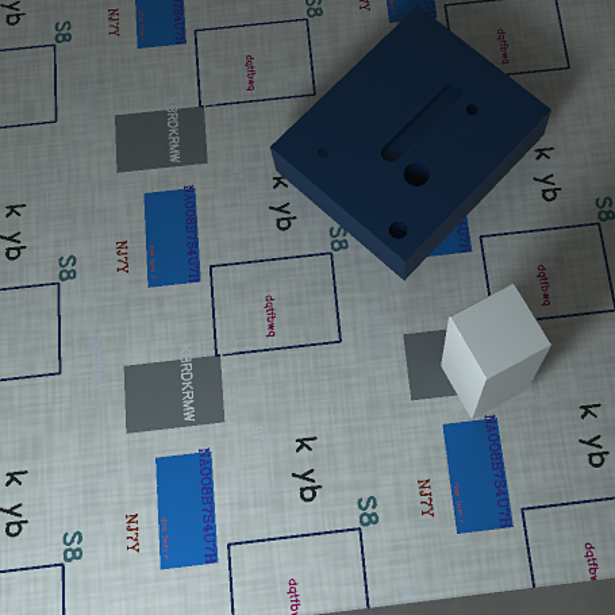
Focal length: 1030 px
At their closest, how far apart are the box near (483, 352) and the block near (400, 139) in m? 0.08m
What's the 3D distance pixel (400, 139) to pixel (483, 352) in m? 0.23m
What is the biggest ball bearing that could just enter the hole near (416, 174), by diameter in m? 0.02m
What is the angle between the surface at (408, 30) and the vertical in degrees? 90 deg
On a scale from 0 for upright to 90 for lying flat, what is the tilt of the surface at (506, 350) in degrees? 90 deg
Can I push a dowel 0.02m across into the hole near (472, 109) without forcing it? nope
